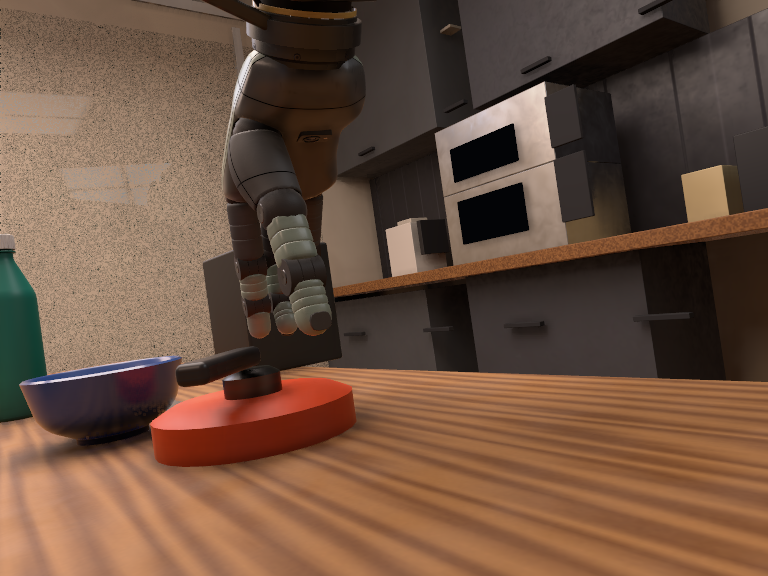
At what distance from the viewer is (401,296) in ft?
9.350

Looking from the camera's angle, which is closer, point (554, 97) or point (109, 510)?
point (109, 510)

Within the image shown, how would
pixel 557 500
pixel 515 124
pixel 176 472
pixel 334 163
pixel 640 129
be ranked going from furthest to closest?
pixel 640 129
pixel 515 124
pixel 334 163
pixel 176 472
pixel 557 500

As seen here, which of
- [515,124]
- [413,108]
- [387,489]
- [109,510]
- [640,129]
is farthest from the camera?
[413,108]

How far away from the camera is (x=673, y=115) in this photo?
7.219 feet

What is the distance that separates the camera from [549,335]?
215.6cm

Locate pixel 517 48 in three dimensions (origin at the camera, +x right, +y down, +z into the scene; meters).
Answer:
(0.568, -1.020, 2.413)

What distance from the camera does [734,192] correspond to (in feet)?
6.523

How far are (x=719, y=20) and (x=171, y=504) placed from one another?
9.456 feet

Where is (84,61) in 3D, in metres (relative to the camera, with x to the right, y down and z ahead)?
(-1.495, -1.131, 2.830)

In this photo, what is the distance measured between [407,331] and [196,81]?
182.8 centimetres

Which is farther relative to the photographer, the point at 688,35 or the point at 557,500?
the point at 688,35

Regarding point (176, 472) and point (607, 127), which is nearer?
point (176, 472)

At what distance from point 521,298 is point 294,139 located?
6.504 feet

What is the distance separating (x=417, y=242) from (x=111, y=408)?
2646 mm

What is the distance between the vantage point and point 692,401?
290 mm

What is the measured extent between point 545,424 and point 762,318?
256.9 cm

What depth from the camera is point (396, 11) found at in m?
3.001

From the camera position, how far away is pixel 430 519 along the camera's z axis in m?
0.188

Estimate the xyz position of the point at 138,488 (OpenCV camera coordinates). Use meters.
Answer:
(-0.119, 0.097, 0.275)

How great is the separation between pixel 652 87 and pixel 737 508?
245.6cm

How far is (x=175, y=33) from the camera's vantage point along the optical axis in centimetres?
311.9

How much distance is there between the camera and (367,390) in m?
0.470
